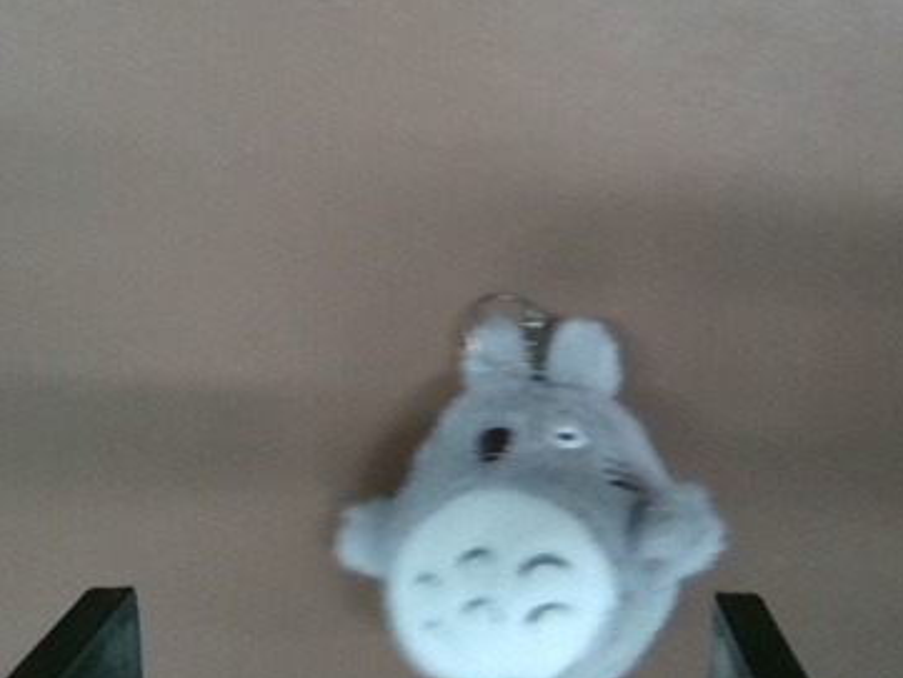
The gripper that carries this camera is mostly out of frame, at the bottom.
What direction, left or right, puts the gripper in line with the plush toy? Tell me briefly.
Easy: right.
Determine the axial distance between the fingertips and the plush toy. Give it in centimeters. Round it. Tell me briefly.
Roughly 8 centimeters.
